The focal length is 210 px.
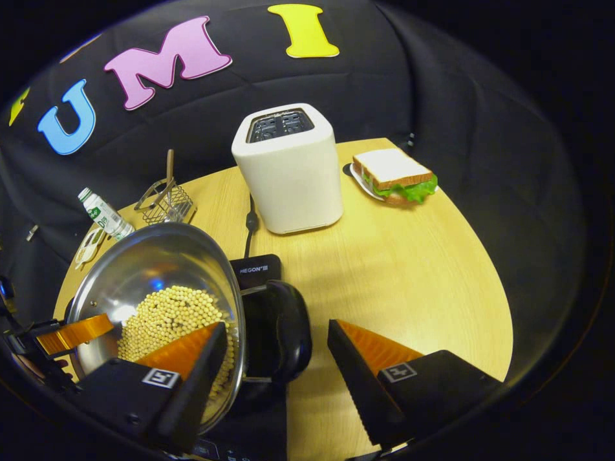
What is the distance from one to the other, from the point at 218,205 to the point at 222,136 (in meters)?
0.334

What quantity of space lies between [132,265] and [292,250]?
0.230 m

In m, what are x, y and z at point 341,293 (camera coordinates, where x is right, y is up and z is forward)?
(0.044, -0.089, 0.248)

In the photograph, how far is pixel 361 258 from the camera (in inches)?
10.93

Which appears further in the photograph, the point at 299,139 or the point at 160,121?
the point at 160,121

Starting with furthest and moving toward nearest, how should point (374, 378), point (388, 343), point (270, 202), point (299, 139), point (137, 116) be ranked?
point (137, 116)
point (270, 202)
point (299, 139)
point (388, 343)
point (374, 378)

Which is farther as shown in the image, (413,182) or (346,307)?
(413,182)

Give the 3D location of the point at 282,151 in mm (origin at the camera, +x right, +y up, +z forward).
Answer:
(-23, 94, 204)

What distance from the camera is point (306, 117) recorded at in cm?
26.8

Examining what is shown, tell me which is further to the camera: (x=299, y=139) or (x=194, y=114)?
(x=194, y=114)

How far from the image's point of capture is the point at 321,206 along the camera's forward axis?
0.920 ft

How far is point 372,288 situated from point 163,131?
2.434 ft

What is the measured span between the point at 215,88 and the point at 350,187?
1.709 feet

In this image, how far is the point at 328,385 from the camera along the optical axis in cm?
16.6

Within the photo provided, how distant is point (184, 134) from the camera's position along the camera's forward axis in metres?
0.521

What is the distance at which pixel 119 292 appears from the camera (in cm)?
17.8

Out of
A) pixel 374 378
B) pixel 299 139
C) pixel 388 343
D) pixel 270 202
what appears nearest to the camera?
pixel 374 378

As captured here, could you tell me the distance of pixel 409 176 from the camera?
291mm

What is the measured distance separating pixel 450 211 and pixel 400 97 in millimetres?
617

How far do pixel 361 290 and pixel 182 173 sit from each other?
71.4 centimetres

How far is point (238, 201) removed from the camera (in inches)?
16.32

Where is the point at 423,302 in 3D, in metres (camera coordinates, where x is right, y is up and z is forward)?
(0.150, -0.099, 0.217)

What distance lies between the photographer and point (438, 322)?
0.194 meters
